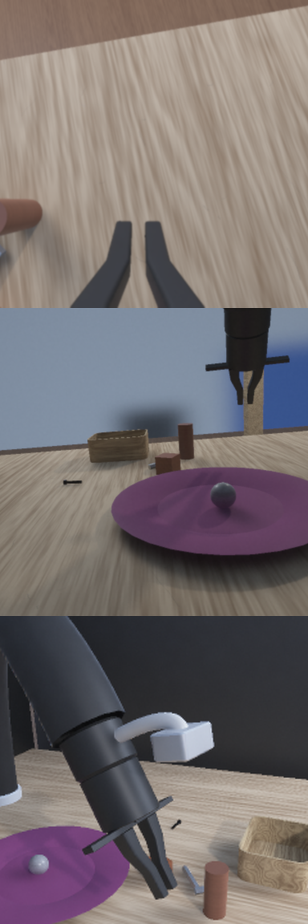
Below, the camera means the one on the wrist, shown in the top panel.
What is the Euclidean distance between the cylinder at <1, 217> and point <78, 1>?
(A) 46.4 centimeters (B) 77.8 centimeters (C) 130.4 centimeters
(C) 130.4 centimeters
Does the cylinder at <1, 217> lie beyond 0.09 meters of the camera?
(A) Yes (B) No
(A) Yes
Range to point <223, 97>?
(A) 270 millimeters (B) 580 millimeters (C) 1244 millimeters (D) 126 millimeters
(A) 270 millimeters
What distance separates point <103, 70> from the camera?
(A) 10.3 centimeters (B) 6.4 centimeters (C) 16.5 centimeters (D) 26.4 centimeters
(D) 26.4 centimeters
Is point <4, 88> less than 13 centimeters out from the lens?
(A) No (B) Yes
(A) No
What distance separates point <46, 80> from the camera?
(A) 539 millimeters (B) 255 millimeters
(B) 255 millimeters
